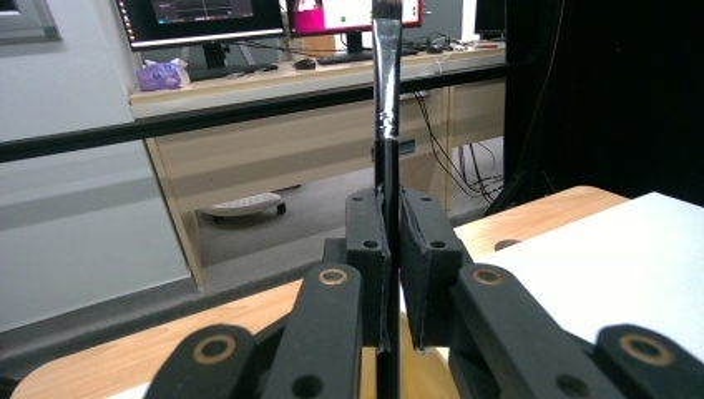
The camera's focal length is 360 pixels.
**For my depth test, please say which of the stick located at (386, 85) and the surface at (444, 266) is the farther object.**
the stick located at (386, 85)

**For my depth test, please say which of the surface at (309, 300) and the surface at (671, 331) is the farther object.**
the surface at (671, 331)

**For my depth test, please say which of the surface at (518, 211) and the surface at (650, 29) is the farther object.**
the surface at (650, 29)

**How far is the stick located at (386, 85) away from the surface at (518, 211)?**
20.0 in

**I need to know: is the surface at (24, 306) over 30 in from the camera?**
yes

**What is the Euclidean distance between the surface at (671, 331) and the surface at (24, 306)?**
63.4 in

